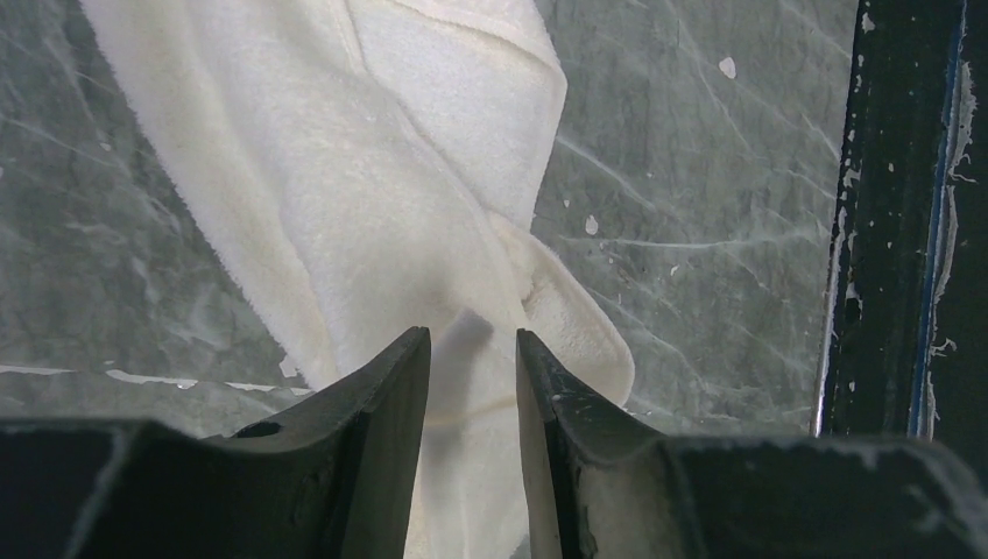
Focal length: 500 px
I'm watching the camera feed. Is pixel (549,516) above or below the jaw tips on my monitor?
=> Below.
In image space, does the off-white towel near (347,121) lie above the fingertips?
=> Yes.
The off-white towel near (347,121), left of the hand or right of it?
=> Left.
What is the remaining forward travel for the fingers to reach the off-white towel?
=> 6.9 cm.
